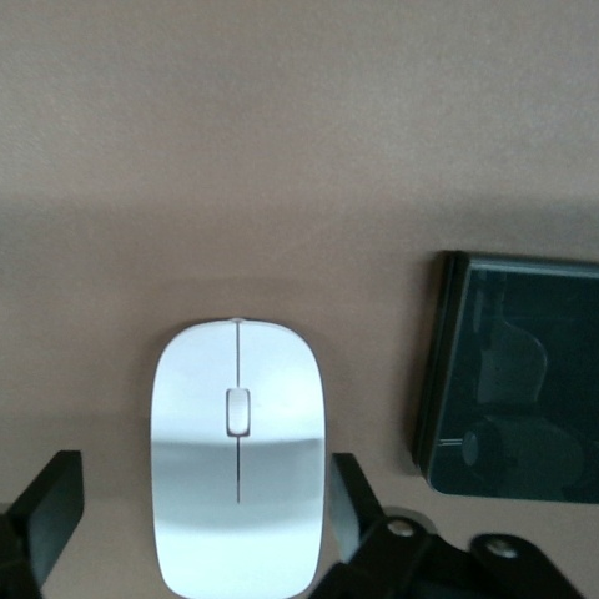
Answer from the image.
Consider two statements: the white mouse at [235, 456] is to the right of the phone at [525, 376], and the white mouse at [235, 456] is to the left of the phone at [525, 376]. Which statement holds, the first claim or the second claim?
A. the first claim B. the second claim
B. the second claim

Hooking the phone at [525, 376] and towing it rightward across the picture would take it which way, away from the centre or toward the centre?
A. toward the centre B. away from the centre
B. away from the centre

